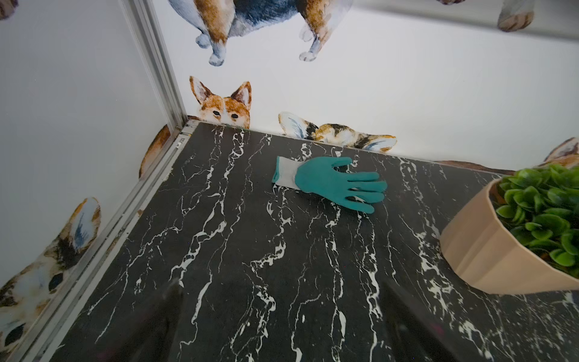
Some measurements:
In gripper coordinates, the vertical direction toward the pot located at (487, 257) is down.
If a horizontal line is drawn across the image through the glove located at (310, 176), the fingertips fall below it.
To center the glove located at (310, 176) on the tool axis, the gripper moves 5.4 centimetres right and 9.1 centimetres down.
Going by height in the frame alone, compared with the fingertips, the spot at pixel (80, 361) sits lower.
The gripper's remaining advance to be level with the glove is 29.5 centimetres.
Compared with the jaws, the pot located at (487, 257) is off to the right.
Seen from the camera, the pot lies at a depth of 26.7 centimetres.
